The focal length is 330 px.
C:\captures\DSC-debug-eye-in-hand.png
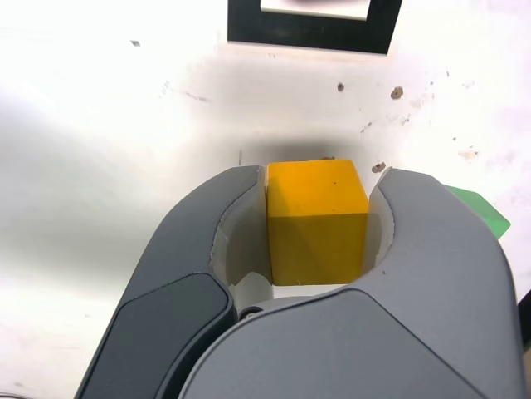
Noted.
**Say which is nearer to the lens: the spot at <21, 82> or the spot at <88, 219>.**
the spot at <21, 82>

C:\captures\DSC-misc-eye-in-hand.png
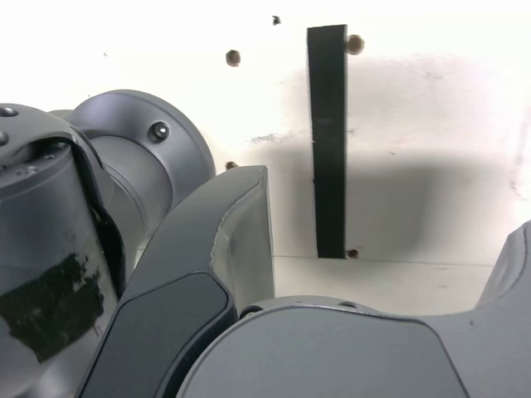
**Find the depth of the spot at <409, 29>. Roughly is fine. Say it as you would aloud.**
sixteen centimetres

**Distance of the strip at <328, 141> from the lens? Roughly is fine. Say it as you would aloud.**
nineteen centimetres

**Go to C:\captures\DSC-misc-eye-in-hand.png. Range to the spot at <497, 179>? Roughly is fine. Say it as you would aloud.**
eighteen centimetres

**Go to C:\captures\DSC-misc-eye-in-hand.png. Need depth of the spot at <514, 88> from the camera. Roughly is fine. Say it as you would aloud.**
sixteen centimetres

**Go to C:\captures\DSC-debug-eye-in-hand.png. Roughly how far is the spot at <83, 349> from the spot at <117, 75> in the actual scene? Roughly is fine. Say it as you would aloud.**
thirty-one centimetres

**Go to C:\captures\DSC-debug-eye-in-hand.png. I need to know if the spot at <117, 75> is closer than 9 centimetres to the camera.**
no

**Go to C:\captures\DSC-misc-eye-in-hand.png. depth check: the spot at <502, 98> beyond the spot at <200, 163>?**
no

